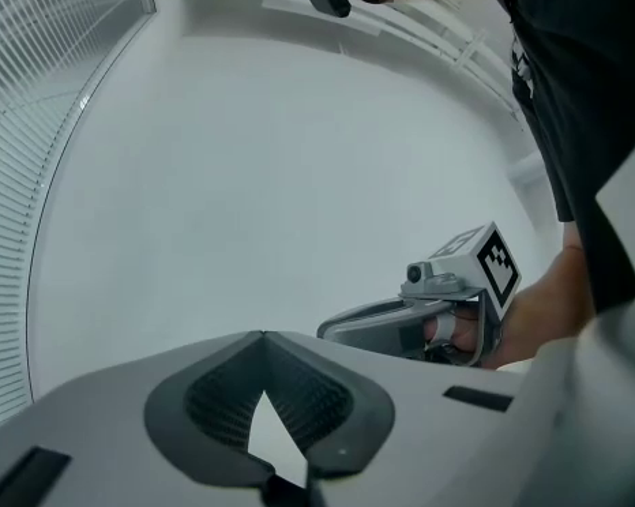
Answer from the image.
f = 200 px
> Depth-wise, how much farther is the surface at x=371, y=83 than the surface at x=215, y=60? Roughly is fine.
about 0.38 metres
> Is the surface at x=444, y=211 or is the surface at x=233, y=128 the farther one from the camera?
the surface at x=444, y=211
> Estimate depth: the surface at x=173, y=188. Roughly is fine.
about 0.64 metres
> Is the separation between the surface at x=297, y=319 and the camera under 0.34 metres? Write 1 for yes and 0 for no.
0
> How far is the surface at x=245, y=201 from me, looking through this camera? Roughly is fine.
about 0.74 metres
